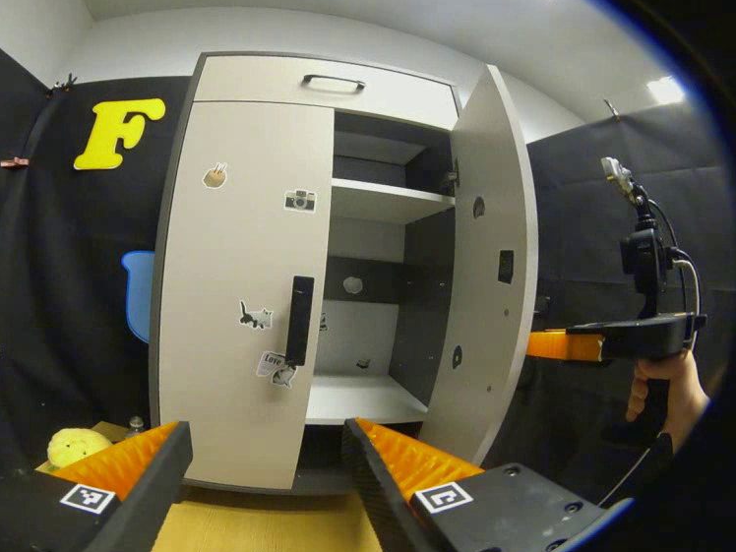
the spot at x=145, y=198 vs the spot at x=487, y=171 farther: spot at x=145, y=198
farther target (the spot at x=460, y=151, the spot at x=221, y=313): spot at x=460, y=151
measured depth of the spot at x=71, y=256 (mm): 586
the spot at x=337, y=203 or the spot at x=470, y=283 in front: spot at x=470, y=283
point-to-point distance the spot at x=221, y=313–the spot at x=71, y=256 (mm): 637
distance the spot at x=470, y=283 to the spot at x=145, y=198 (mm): 837
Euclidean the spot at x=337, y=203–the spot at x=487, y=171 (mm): 309
